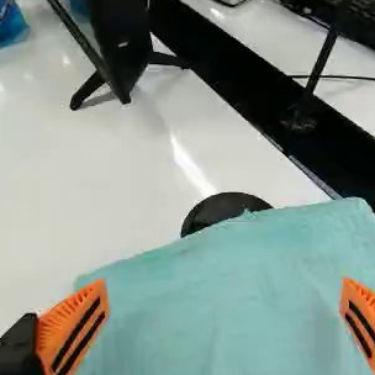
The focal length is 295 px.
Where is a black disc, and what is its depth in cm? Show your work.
Position in the image: (226, 208)
Edge pixels: (183, 221), (257, 196)
Size in pixels = √((257 - 183)² + (221 - 196)²) = 78 px
Actual size ≈ 7.0 cm
Distance = focal length · actual size / size in pixels = 295 · 7.0 / 78 = 26.5 cm
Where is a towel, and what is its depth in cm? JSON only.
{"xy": [221, 333], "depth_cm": 18.2}
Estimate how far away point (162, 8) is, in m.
0.501
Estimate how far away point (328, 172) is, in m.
0.346
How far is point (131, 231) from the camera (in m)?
0.253
